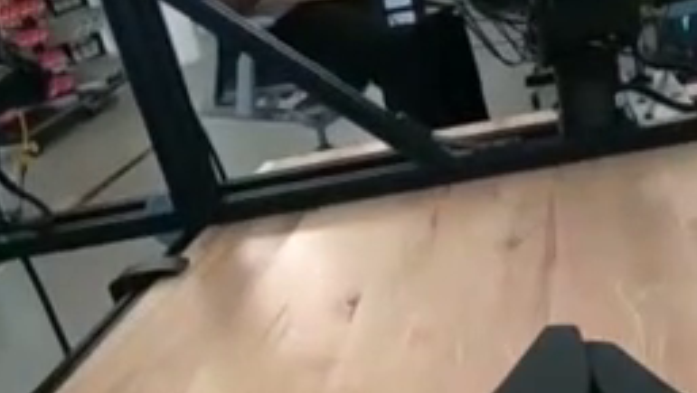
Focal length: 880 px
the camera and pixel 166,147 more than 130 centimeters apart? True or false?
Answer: False.
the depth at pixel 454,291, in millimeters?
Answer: About 578 millimeters.
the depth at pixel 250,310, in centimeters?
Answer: About 64.3 centimeters.
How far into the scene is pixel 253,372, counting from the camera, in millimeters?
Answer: About 547 millimeters.
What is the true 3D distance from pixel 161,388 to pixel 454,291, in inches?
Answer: About 7.6 inches.
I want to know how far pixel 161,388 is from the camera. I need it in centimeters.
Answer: About 55.9 centimeters.
